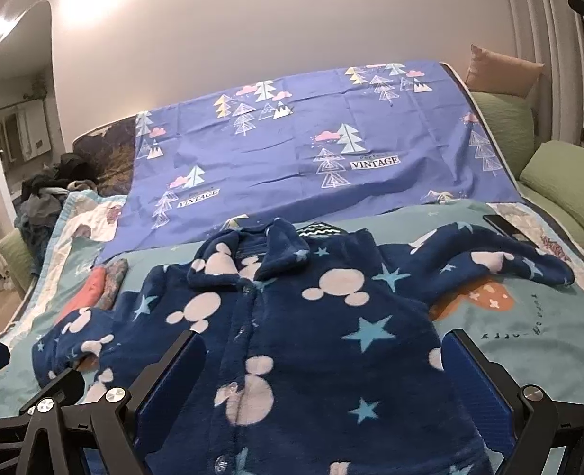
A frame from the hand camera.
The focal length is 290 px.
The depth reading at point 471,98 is 38.3 in.
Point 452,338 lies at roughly 3.7 in from the camera.
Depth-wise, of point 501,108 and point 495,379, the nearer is point 495,379.
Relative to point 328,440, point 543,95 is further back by 27.6 in.
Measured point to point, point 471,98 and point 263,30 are 38.6 in apart.
